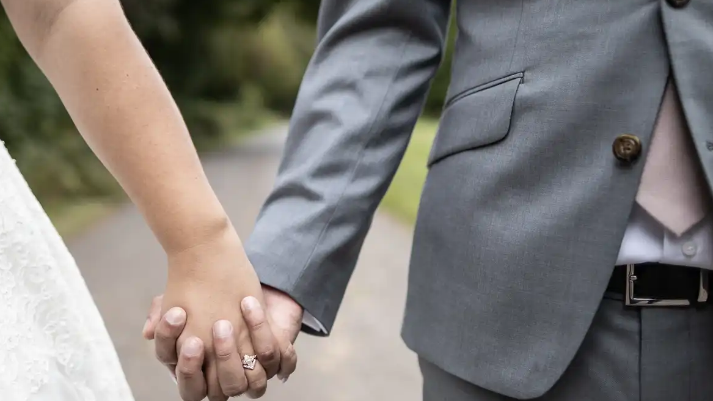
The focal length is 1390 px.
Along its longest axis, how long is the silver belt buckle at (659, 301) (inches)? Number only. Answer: 2.8
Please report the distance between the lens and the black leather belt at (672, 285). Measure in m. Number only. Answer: 1.153
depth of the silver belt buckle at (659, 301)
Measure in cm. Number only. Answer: 115.4
